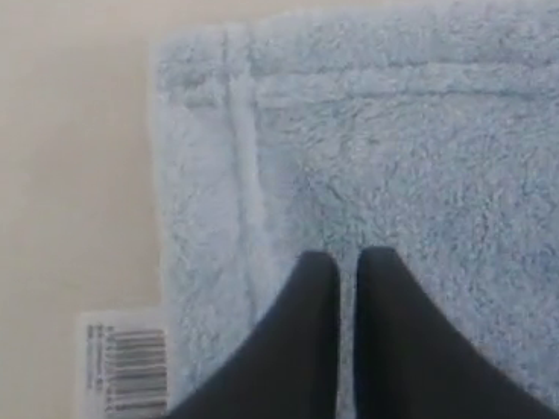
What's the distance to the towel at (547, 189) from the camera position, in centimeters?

15.9 cm

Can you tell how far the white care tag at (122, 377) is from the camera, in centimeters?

17.1 cm

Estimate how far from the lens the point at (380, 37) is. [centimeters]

16.3 cm

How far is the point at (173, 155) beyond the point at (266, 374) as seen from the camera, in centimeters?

8.7 cm

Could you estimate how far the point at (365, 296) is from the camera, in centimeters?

10.0 cm

